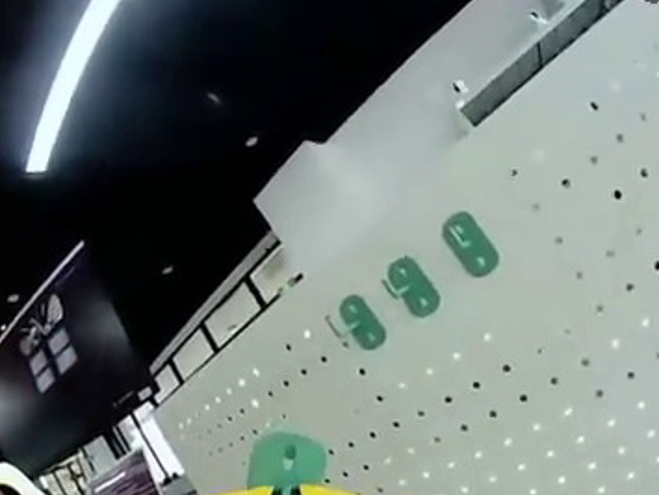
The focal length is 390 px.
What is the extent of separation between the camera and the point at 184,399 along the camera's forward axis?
1.411 feet

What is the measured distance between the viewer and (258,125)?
2.791m

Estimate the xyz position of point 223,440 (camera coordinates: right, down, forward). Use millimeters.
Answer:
(-118, 220, 400)

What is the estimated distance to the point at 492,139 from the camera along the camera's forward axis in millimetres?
239

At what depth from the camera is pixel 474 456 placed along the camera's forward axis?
25.6 cm

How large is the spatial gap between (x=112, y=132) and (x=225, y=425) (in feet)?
7.687

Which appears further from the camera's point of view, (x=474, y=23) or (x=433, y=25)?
(x=433, y=25)

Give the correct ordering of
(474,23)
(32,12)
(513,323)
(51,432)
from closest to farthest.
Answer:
(513,323) → (51,432) → (32,12) → (474,23)

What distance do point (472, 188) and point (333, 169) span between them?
2814 mm

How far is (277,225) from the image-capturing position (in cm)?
323.1

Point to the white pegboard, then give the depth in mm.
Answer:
(591, 332), 212 mm

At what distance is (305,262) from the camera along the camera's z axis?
3.105 m

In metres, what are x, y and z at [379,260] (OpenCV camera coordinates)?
(0.037, 0.009, 0.288)

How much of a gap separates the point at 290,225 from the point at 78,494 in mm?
3642

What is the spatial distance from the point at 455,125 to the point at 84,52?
2280 mm

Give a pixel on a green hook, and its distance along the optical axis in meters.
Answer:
(286, 464), 0.116 meters

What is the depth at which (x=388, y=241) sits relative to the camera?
283mm

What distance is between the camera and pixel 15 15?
3.788 ft

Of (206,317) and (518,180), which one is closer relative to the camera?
(518,180)
